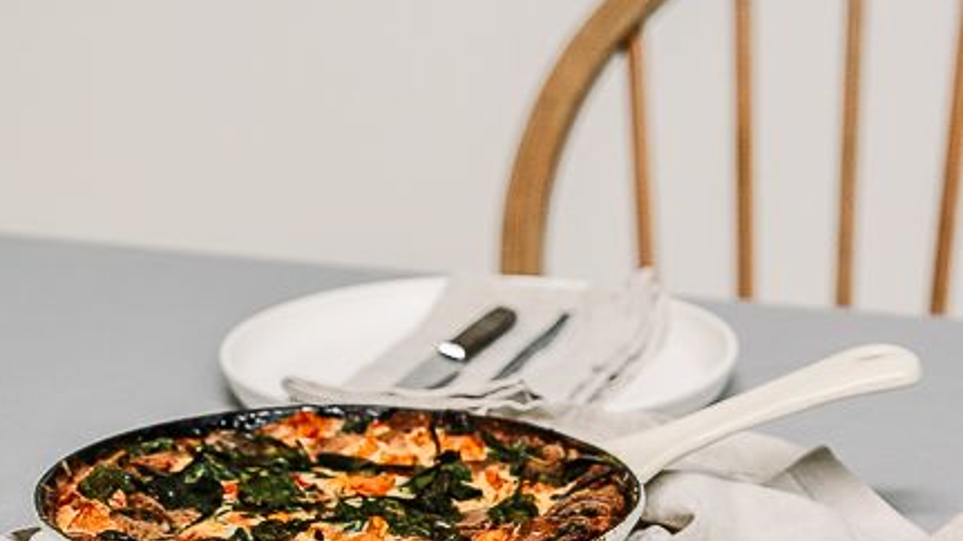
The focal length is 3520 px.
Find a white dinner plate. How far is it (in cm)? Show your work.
Location: (407, 300)
Edge pixels: (229, 336), (733, 354)
Size in pixels = sqrt((733 - 229)^2 + (354 - 336)^2) = 504 px
Actual size: about 27.4 cm
Depth = focal length * actual size / size in pixels = 3520 * 27.4 / 504 = 191.4 cm
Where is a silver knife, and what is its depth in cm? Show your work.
Location: (459, 352)
Edge pixels: (398, 387), (515, 311)
Size in pixels = sqrt((515 - 398)^2 + (387 - 311)^2) = 140 px
Actual size: about 7.4 cm
Depth = focal length * actual size / size in pixels = 3520 * 7.4 / 140 = 186.1 cm
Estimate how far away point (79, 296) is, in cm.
207.0
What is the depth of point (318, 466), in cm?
160.4
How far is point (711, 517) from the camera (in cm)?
159.5
